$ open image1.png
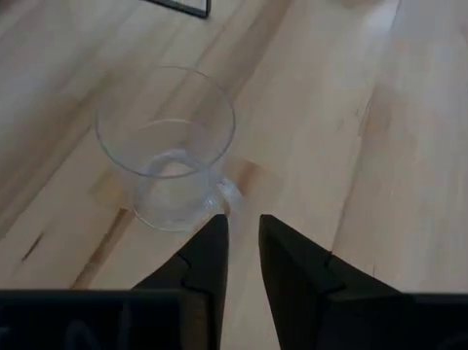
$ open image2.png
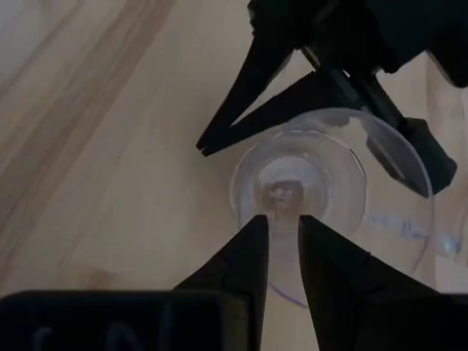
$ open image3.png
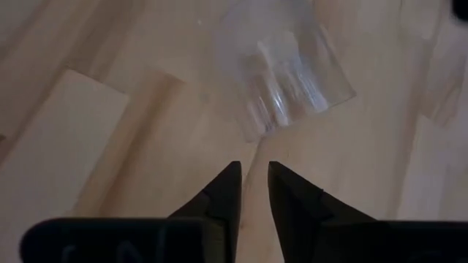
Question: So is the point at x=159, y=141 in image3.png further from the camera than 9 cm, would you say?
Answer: Yep.

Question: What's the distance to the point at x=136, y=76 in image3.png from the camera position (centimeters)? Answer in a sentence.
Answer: The depth is 15.8 cm.

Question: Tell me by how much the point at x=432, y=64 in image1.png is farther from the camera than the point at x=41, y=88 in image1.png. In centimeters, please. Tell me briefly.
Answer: 7.0 cm more distance.

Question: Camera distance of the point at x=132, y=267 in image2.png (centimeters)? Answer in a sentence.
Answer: I'd say 16.7 cm.

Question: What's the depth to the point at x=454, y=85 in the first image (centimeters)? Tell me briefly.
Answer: Roughly 32.1 cm.

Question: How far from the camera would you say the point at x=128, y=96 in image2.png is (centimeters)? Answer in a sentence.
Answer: The depth is 20.2 cm.

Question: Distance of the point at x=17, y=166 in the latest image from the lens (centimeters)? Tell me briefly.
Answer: Somewhere near 13.4 cm.

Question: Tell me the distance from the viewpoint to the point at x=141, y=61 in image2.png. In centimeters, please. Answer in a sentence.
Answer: It's roughly 21.4 cm from the lens.

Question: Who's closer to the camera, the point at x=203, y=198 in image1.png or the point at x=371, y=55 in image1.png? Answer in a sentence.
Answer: I'd say the point at x=203, y=198 in image1.png.

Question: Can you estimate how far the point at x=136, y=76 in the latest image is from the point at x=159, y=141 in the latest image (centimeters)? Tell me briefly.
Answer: Around 4.6 cm.

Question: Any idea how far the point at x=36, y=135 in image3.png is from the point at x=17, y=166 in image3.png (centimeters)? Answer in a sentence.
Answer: They're about 2.0 cm apart.

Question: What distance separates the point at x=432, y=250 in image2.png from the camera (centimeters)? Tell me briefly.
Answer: Around 23.1 cm.

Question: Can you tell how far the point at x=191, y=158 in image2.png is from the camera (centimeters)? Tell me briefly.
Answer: 20.0 cm, roughly.

